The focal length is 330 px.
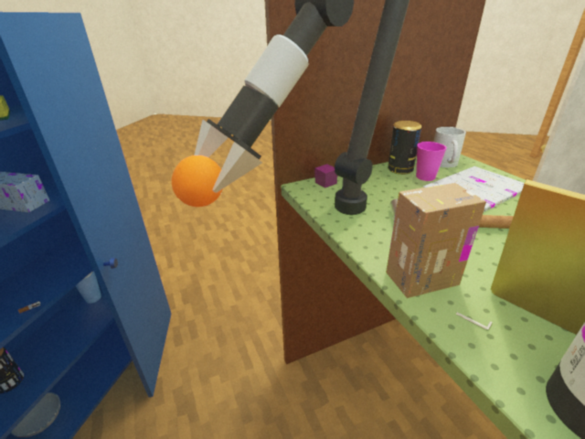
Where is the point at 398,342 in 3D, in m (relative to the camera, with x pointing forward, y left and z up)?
(1.260, -0.398, -0.464)

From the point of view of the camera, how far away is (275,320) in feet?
4.471

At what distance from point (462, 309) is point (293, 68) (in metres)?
0.399

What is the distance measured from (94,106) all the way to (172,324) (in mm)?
871

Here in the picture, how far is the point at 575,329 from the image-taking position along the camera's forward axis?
0.425 metres

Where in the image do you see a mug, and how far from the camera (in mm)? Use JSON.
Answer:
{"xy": [451, 144], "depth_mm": 858}

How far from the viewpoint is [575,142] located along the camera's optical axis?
1.156 meters

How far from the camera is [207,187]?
423 millimetres

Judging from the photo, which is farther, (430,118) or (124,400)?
(124,400)

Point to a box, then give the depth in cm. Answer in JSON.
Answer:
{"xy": [432, 238], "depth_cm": 44.0}

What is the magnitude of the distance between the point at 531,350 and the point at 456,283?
0.405ft

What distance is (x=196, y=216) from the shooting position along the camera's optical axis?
208.2 cm

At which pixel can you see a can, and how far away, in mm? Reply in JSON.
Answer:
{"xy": [404, 146], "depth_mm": 818}

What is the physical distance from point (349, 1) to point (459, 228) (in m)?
0.324

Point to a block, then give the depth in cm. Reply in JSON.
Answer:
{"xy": [325, 176], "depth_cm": 78.6}

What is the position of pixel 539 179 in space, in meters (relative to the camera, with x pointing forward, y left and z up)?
(1.200, -0.889, 0.143)

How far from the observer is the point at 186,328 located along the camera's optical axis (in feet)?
4.386

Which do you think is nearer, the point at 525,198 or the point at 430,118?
the point at 525,198

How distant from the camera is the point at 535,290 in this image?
1.429ft

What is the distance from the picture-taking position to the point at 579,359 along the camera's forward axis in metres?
0.316
